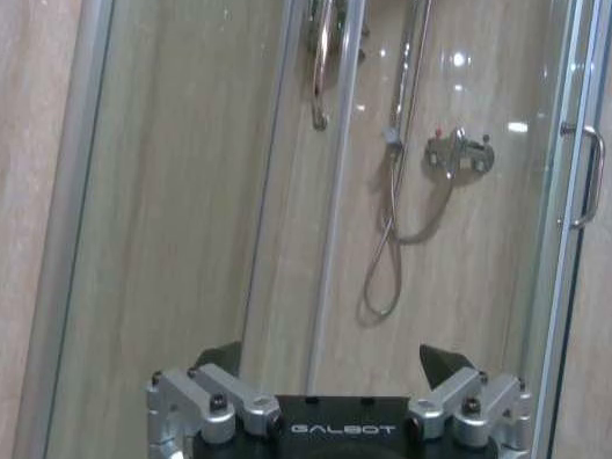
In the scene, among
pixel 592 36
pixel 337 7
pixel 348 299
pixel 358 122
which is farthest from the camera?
pixel 348 299

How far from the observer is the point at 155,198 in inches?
31.93

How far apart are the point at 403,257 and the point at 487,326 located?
294 millimetres

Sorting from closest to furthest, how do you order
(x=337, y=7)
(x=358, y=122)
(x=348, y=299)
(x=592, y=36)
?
(x=337, y=7) → (x=592, y=36) → (x=358, y=122) → (x=348, y=299)

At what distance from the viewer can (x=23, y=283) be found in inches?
24.28

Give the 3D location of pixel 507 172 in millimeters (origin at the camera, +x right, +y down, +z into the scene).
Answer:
(624, -134, 1164)

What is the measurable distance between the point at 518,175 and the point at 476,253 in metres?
0.217

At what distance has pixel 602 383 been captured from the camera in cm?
103.5

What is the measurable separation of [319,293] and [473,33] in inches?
40.08

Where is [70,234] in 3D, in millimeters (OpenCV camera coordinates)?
(-405, 6, 659)

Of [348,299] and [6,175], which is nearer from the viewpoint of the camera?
[6,175]

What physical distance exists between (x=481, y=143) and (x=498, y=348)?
47.9cm

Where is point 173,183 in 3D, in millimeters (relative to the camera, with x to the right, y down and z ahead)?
(-299, -79, 864)

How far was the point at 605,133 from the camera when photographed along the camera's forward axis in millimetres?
1061

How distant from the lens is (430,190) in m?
1.241

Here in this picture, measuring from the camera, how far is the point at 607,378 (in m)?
1.031

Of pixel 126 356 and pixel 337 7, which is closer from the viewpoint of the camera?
pixel 337 7

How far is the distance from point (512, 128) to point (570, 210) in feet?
1.603

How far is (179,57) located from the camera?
0.843 metres

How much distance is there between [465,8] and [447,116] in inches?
10.93

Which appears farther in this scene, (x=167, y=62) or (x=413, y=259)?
(x=413, y=259)

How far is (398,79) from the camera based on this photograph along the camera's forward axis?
1307 mm

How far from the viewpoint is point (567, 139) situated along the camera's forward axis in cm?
78.2
